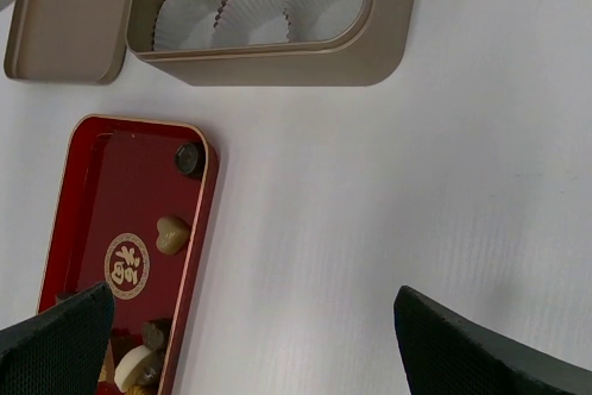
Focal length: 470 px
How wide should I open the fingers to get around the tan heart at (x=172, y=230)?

0.9 in

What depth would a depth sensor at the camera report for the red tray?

15.7 in

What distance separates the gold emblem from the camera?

15.3 in

